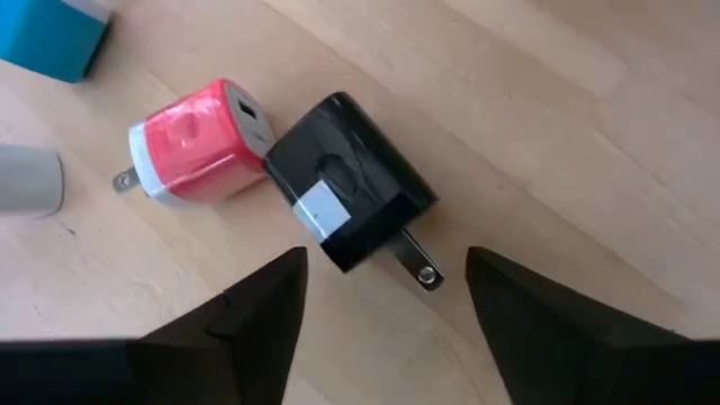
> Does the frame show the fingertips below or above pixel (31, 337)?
Above.
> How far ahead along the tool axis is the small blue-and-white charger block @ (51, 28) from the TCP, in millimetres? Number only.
45
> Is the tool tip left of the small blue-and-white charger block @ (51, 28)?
No.
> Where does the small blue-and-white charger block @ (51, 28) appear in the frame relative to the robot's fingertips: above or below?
Above.
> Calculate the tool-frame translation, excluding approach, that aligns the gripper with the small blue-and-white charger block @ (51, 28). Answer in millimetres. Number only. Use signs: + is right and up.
-119, 67
